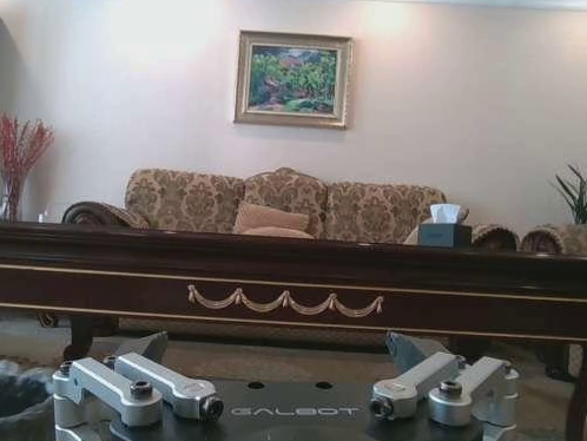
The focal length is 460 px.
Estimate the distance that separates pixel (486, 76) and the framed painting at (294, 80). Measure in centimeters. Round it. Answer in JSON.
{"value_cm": 137}
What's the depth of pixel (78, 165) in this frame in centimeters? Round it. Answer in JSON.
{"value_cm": 319}
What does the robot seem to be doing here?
It seems to be facing a dark wooden table in a living room, with no clear task under way yet.
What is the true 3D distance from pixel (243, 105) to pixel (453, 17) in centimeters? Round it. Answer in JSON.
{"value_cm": 164}
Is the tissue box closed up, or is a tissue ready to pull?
A tissue is sticking out
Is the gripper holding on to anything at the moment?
No, it doesn't appear to be holding anything.
